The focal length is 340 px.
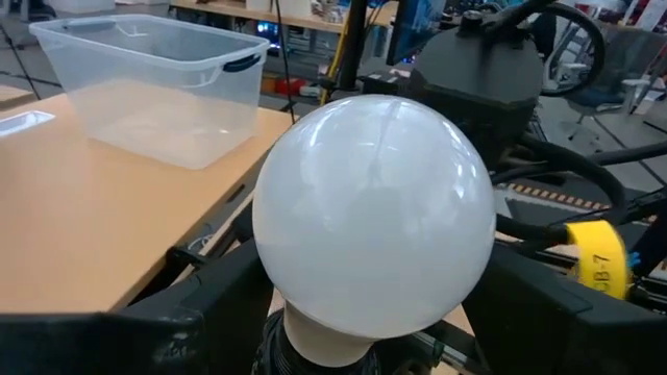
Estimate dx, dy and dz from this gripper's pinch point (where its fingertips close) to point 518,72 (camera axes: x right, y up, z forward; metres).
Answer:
(0.077, 0.076, 0.050)

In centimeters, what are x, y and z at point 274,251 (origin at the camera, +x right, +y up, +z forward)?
(-1.4, -1.4, 7.6)

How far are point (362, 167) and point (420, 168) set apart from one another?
0.040 ft

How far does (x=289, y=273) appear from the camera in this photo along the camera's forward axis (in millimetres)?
74

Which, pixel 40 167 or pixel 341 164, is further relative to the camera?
pixel 40 167

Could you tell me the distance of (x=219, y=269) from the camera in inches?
3.00

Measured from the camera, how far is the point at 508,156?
0.18m

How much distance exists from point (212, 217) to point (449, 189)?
0.70 meters

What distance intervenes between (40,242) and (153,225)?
0.582ft

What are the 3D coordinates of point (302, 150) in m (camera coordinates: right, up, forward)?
(-0.007, 0.009, 0.075)

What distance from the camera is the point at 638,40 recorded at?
11.822ft

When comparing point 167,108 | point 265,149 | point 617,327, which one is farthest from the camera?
point 265,149

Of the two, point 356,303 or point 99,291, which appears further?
point 99,291

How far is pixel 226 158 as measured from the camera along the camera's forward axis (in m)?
0.90

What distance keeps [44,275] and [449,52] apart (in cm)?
66.0

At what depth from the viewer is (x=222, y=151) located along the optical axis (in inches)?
34.32

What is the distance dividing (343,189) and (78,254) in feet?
2.20

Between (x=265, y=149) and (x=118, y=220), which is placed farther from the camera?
(x=265, y=149)

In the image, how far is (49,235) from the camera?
59.3 centimetres

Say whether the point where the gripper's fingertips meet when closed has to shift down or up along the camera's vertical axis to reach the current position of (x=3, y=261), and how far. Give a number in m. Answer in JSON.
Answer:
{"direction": "down", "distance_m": 0.095}

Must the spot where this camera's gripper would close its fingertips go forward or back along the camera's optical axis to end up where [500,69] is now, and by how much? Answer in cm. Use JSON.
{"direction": "forward", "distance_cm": 5.2}

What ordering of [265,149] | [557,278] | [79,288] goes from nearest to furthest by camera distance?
[557,278] → [79,288] → [265,149]

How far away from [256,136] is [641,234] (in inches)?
36.21

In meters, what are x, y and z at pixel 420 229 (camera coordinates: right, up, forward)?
(0.017, -0.008, 0.068)

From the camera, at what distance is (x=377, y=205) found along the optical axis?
0.07 metres

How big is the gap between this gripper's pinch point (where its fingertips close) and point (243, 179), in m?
0.77

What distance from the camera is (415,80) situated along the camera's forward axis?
0.17 meters
